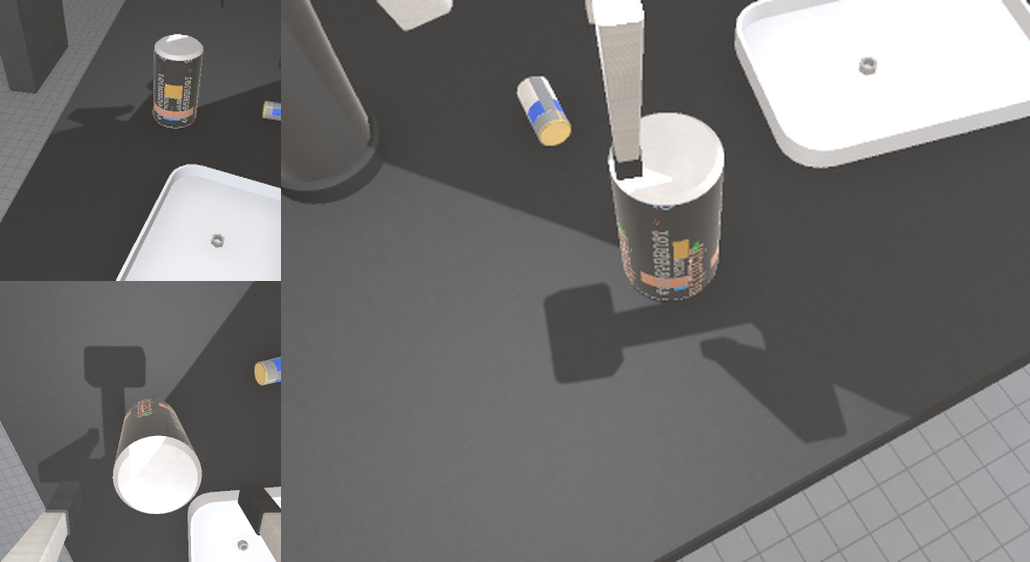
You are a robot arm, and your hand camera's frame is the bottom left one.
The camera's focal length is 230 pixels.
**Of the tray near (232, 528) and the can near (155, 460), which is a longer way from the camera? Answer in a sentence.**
Looking at the tray near (232, 528) and the can near (155, 460), the one further back is the tray.

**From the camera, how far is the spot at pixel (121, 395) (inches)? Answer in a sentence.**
The z-distance from the camera to the spot at pixel (121, 395) is 10.6 inches.

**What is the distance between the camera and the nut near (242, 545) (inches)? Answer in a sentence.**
Measured from the camera, the nut near (242, 545) is 13.1 inches away.

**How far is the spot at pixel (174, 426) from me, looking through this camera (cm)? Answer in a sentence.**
The range from the camera to the spot at pixel (174, 426) is 18.9 centimeters.

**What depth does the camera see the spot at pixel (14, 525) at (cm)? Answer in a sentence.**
From where the picture was taken, the spot at pixel (14, 525) is about 116.9 centimeters away.

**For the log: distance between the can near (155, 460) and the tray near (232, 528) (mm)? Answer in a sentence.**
The straight-line distance between the can near (155, 460) and the tray near (232, 528) is 246 millimeters.

